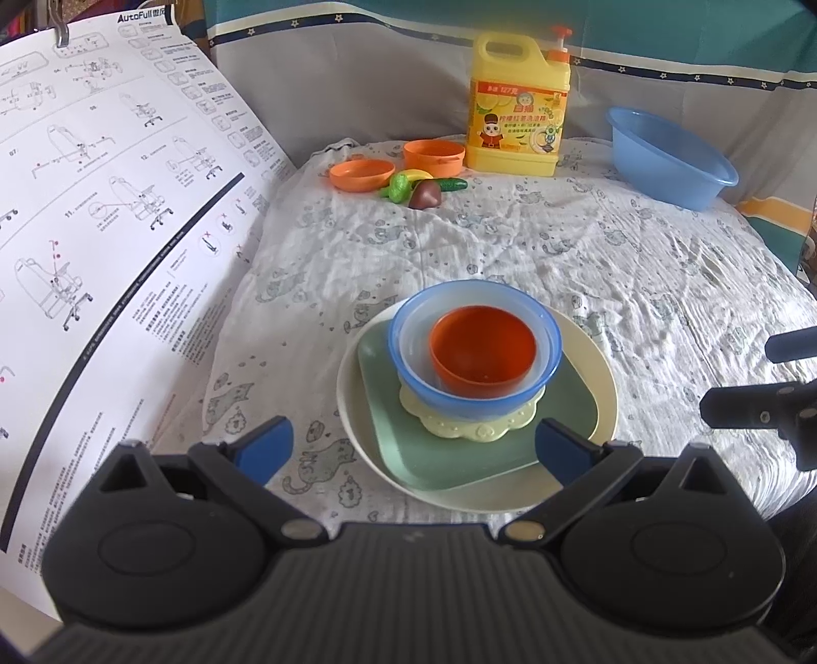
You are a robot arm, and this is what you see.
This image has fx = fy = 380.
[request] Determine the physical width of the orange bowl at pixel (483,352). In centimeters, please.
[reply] About 6.6cm, judging by the image.
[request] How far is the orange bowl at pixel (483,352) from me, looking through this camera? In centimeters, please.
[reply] Roughly 24.1cm from the viewpoint.
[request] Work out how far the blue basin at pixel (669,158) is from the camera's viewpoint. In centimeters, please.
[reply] Approximately 43.5cm.
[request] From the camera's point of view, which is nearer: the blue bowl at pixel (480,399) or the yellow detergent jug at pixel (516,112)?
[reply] The blue bowl is nearer.
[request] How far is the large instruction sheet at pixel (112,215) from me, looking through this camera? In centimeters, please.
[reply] The depth is 28.3cm.
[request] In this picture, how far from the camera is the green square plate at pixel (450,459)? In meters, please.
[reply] Approximately 0.213m.
